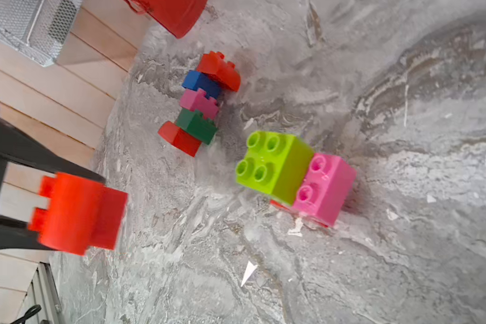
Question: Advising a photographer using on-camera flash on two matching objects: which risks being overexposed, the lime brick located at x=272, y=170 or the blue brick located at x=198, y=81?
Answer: the lime brick

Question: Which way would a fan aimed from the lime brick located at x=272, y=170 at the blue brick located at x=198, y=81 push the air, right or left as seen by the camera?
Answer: left

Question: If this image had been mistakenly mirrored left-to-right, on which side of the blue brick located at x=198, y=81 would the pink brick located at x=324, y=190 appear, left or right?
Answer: left

